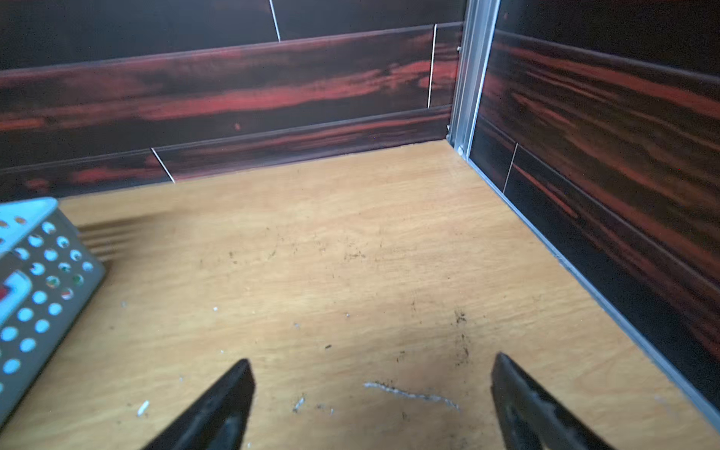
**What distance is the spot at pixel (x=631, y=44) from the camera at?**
Estimated at 8.4 inches.

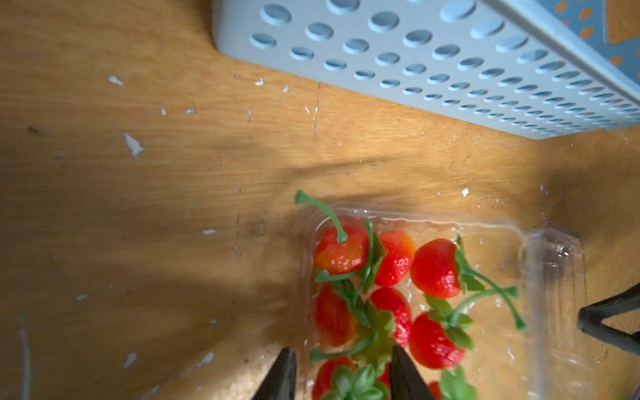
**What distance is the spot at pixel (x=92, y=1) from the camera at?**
Estimated at 3.6 inches.

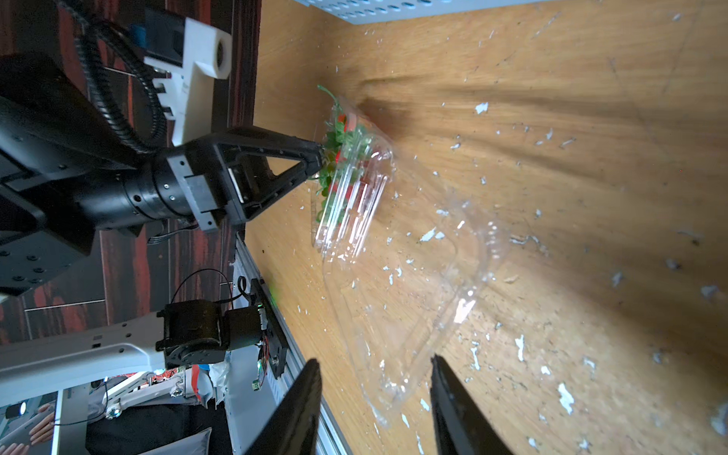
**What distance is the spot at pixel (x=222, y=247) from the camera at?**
Estimated at 27.0 inches.

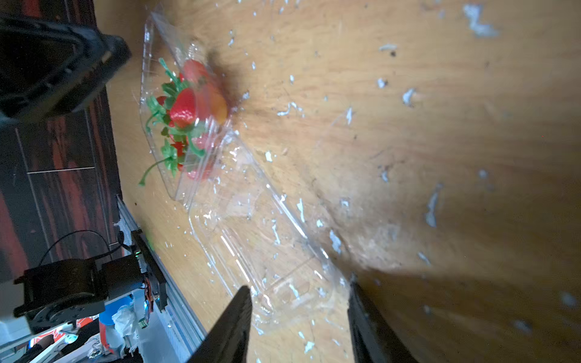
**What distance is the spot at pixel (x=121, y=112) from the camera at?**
Estimated at 15.5 inches.

